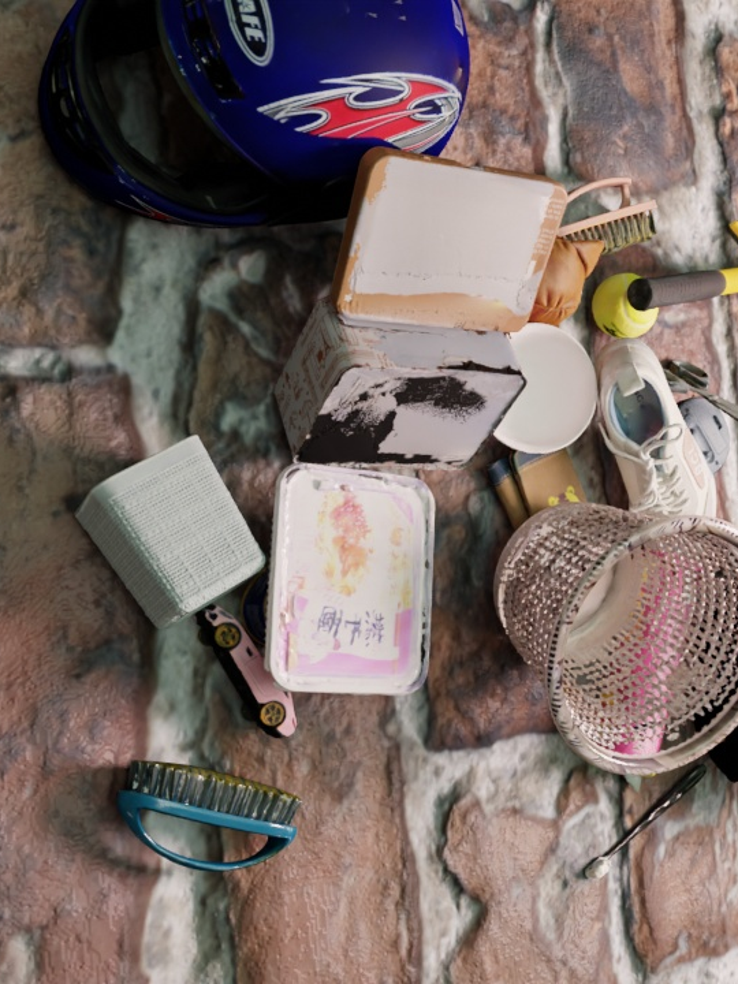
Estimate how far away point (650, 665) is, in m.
1.177
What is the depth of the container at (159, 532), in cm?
93.8
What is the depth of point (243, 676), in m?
0.970
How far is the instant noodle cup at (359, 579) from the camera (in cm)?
98.5
